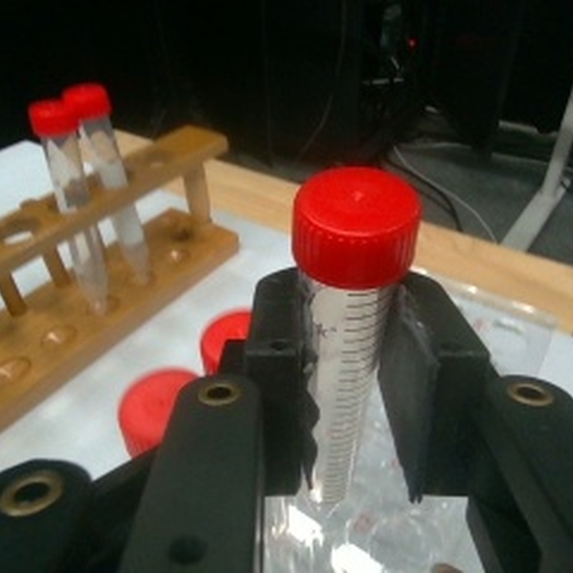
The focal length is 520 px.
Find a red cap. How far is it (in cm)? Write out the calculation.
Location: (354, 201)
Edge pixels: (294, 228), (416, 228)
Size in the image = 416 - 294 = 122 px
True size ~ 1.6 cm
Distance from the camera = focal length * true size / size in the image = 520 * 1.6 / 122 = 6.8 cm
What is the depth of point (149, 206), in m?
0.42
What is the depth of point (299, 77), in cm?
144.2
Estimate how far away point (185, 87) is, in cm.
154.6
